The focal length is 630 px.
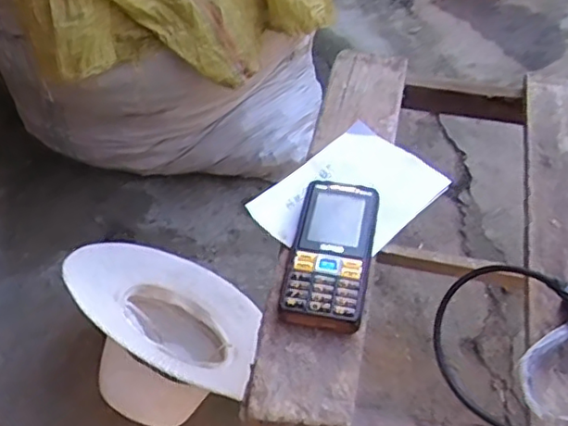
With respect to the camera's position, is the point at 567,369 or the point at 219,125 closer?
the point at 567,369

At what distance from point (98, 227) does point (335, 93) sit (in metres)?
0.631

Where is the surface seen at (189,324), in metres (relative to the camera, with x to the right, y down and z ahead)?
(-0.134, 0.158, 0.886)

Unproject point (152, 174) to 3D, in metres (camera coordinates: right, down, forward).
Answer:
(-0.242, -0.071, 1.148)

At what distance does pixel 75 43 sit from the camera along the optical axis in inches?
29.58

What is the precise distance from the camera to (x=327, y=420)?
395 mm

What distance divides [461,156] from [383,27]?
45.1 centimetres

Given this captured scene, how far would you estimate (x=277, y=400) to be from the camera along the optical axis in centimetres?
40.3

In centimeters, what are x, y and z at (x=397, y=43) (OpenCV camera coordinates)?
(23.0, -34.6, 128.4)

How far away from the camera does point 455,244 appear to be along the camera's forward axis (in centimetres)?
99.6

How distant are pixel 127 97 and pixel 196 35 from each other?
0.165 meters

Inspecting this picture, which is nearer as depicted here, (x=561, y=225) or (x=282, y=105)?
(x=561, y=225)

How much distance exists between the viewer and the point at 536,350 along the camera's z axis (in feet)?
1.325

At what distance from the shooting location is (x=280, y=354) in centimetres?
42.3

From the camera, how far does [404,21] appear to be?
1387 millimetres

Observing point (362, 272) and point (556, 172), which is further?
point (556, 172)

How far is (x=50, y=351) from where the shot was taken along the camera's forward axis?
0.939 metres

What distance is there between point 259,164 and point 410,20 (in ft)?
1.825

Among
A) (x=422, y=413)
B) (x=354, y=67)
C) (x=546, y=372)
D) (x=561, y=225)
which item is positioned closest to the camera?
(x=546, y=372)

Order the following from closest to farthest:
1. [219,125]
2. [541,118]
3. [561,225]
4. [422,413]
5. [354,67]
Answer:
1. [561,225]
2. [541,118]
3. [354,67]
4. [422,413]
5. [219,125]

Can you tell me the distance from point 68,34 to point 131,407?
459 millimetres

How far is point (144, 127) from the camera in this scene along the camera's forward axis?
1.024 m

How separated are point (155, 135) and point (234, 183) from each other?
0.529ft
